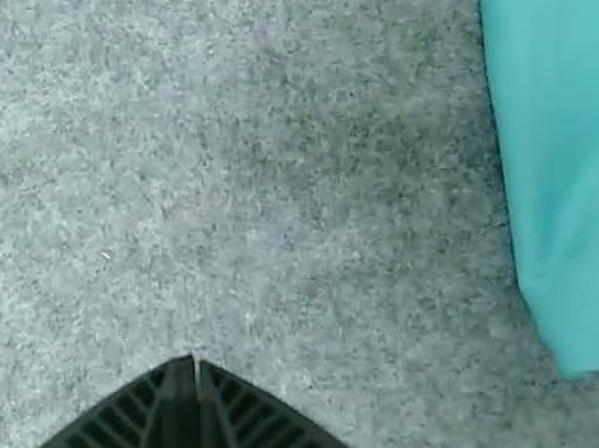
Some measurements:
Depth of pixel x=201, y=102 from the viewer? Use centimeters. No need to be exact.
24cm.
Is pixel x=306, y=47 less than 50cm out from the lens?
Yes.
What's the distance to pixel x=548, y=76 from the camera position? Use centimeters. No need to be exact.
23cm.
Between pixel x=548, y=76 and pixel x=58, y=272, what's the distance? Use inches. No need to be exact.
7in.
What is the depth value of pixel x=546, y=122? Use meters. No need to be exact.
0.23m.
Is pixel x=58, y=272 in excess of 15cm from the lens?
Yes.
